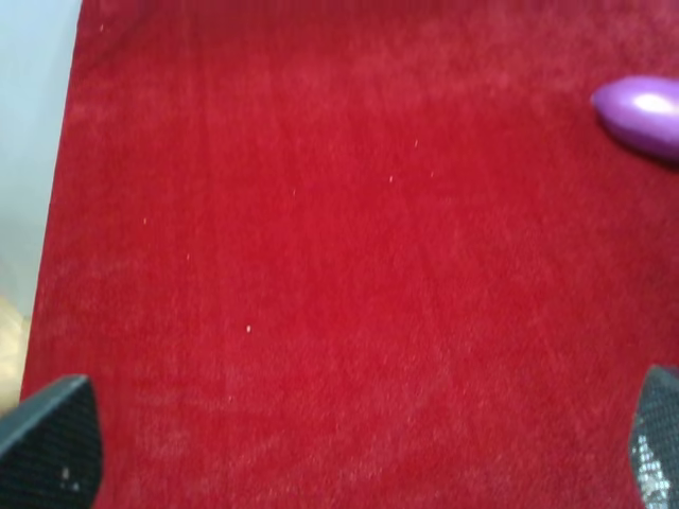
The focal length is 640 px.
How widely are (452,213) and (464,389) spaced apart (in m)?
0.12

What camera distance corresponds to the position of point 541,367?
35.9 cm

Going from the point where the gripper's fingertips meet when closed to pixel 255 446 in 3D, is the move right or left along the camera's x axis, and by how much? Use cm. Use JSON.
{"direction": "left", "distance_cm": 5.1}

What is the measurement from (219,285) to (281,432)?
10.6 cm

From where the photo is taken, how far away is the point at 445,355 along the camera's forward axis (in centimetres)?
36.7

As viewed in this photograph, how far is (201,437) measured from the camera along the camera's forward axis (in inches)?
13.68

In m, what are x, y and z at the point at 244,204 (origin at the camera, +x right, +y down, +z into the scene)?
(-0.069, -0.035, 0.444)

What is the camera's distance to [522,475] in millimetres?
325

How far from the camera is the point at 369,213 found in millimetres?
431

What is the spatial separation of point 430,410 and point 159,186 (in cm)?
24.8

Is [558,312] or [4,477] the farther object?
[558,312]

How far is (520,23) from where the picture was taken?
54.3 centimetres

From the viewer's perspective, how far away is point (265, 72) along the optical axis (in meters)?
0.53

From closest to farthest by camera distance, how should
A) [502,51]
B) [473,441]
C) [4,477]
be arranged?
[4,477]
[473,441]
[502,51]

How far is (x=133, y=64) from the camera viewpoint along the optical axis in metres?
0.55

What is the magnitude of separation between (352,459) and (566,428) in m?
0.11

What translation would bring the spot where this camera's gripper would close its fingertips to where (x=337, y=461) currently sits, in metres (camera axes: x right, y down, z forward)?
(-0.007, 0.077, 0.211)

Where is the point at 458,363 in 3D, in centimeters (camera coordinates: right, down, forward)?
(6.4, 6.1, 36.3)

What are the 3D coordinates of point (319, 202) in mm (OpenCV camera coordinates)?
(-17, -36, 440)

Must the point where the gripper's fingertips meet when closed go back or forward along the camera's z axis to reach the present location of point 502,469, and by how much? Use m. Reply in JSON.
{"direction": "forward", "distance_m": 0.204}

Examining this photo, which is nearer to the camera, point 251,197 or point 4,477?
point 4,477

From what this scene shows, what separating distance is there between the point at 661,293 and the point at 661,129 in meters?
0.10

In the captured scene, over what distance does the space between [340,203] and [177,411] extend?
17.2 cm

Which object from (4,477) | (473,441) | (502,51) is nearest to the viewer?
(4,477)

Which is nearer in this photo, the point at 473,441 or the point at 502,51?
the point at 473,441

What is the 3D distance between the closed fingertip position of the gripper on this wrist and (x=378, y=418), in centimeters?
23.1

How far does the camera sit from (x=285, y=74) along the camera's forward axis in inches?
20.69
